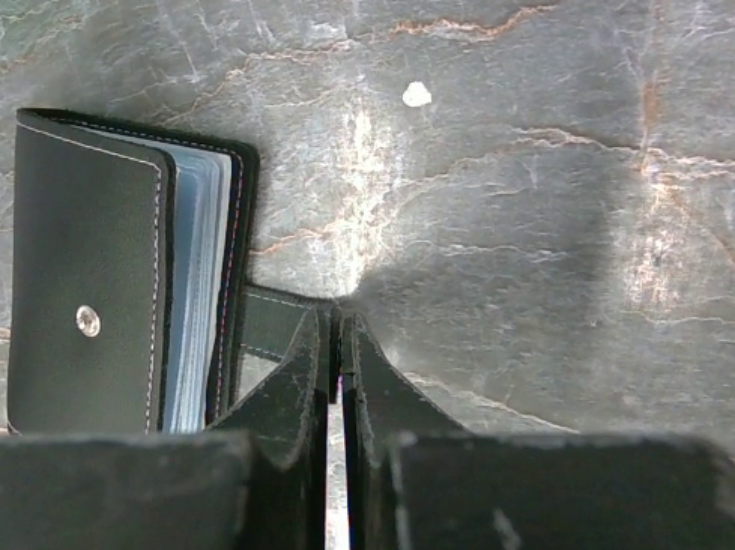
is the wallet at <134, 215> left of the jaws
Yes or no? Yes.
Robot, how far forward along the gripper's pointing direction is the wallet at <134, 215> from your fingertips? About 27 mm.
